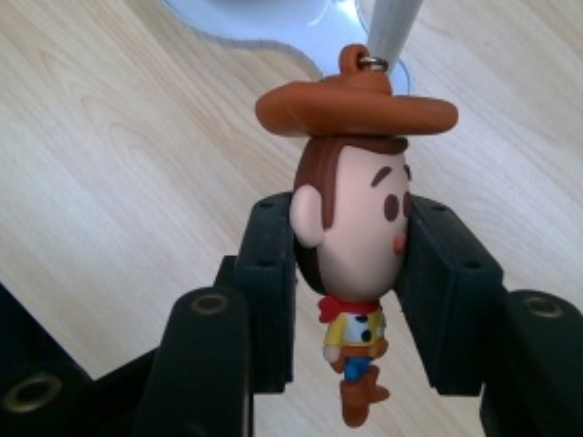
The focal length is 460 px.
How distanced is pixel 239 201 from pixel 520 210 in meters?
0.20

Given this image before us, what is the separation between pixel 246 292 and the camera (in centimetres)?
7.8

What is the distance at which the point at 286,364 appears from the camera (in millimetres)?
83

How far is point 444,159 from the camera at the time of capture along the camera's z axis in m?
0.33

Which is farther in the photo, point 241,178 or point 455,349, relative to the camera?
point 241,178

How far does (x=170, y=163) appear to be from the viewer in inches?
13.40

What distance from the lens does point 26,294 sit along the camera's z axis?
1.127ft

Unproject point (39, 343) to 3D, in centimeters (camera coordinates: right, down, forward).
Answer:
(-21.6, 10.7, 40.1)

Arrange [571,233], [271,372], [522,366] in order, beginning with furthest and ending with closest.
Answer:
[571,233], [271,372], [522,366]

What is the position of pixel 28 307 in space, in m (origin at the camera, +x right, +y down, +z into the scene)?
(-0.193, 0.065, 0.343)

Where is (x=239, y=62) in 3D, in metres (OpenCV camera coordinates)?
(-0.038, -0.115, 0.339)

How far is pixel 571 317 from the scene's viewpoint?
0.07 m

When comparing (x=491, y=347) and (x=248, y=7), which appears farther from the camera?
(x=248, y=7)

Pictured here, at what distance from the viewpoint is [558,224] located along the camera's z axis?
0.33m

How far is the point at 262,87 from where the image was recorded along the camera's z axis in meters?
0.34

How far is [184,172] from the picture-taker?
0.34 meters

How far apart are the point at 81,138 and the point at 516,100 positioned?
32.1 centimetres

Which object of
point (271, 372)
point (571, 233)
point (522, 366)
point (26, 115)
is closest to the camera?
point (522, 366)

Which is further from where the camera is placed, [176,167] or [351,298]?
[176,167]

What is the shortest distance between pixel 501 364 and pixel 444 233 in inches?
1.03

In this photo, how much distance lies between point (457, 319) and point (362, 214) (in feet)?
0.09

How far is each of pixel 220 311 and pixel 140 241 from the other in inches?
11.30

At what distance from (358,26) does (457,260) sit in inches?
11.25
